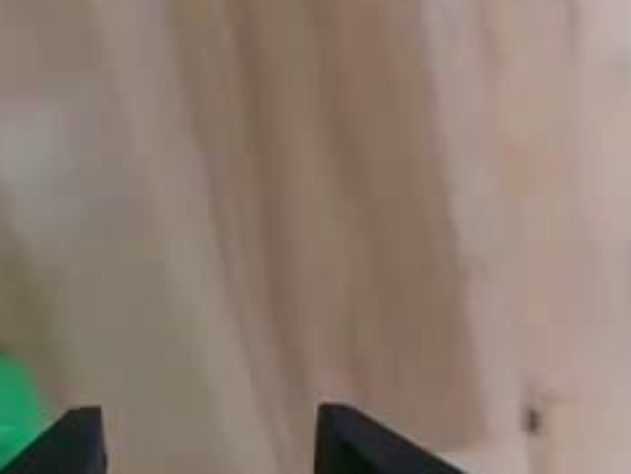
Could you estimate how far the point at 206,54 is from the camera?
[a] 0.774 meters
[b] 0.113 meters
[c] 0.215 meters
[d] 0.407 meters
c
Which object has the greater depth, the point at 259,342 or the point at 113,65?
[a] the point at 113,65
[b] the point at 259,342
b
Is the point at 424,256 or the point at 41,211 the nearer one?
[a] the point at 424,256
[b] the point at 41,211
b
Give the depth of the point at 517,174 relative to the camera.
[a] 0.137 meters
[b] 0.251 meters
b
